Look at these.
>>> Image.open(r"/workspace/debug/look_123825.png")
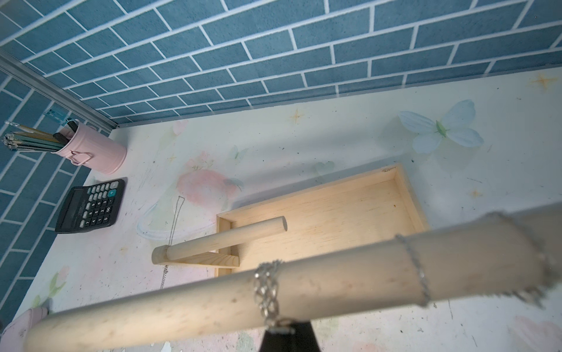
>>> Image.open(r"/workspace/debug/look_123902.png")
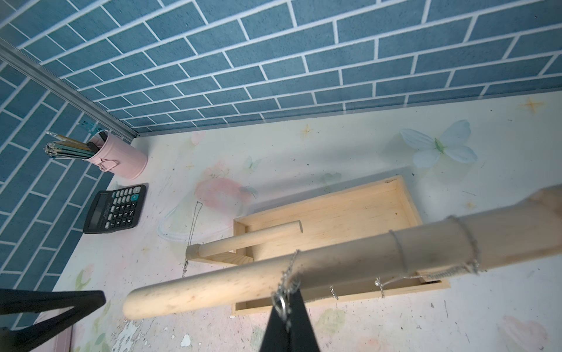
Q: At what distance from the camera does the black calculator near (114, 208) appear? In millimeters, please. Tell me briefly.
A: Close to 547 mm.
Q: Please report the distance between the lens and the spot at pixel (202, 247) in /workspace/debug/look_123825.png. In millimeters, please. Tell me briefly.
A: About 208 mm.
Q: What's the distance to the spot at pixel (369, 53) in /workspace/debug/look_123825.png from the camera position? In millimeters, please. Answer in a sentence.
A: The depth is 346 mm.
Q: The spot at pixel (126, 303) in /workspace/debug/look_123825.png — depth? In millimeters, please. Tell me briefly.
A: 89 mm or so.
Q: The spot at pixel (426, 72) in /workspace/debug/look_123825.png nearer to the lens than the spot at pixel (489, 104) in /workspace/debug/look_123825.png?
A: nope
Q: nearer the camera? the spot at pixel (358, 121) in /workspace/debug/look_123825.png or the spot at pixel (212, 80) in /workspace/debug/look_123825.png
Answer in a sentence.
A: The spot at pixel (358, 121) in /workspace/debug/look_123825.png is nearer the lens.
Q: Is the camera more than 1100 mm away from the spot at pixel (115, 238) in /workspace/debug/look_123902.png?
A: nope
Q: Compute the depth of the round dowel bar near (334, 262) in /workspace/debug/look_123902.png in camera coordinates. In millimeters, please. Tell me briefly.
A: Approximately 98 mm.
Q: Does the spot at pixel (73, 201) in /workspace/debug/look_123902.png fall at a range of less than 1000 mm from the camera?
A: yep
